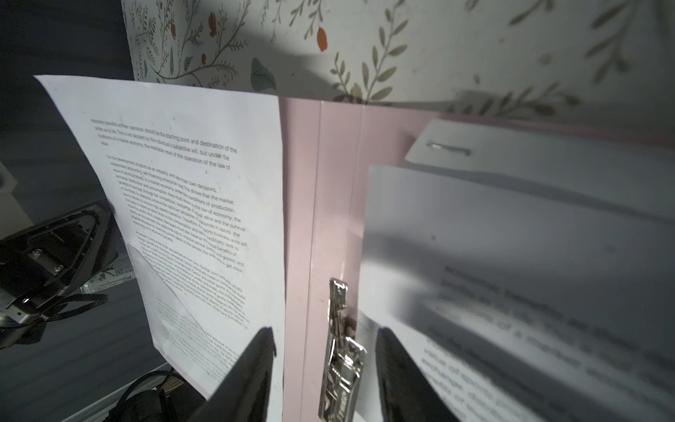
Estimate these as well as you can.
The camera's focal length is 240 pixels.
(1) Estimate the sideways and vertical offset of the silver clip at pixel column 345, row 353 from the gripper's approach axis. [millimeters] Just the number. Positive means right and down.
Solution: (12, 37)
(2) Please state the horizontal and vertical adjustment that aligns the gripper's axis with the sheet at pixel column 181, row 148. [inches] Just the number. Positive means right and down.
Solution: (-3.7, -1.9)
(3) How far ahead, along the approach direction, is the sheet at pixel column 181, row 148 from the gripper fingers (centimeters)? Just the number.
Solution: 9.6
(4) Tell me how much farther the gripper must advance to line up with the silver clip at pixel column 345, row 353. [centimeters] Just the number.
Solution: 1.8
